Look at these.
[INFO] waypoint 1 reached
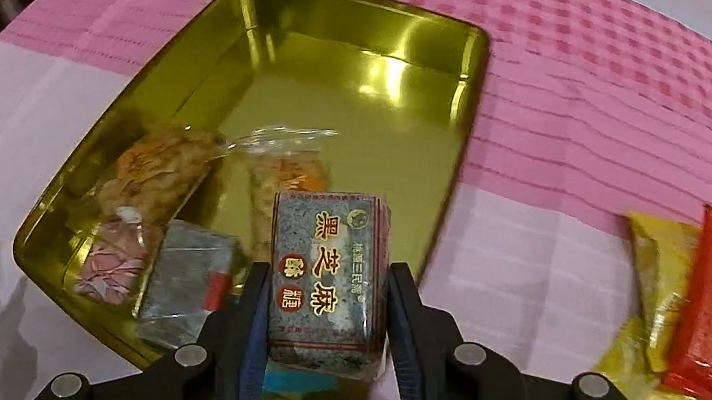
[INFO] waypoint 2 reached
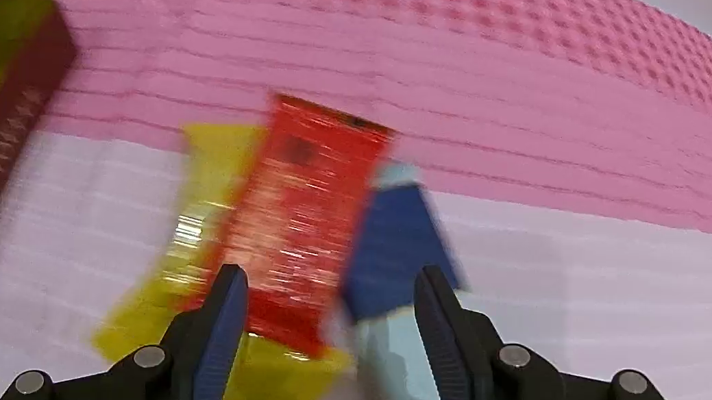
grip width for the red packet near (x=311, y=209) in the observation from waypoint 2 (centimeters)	5
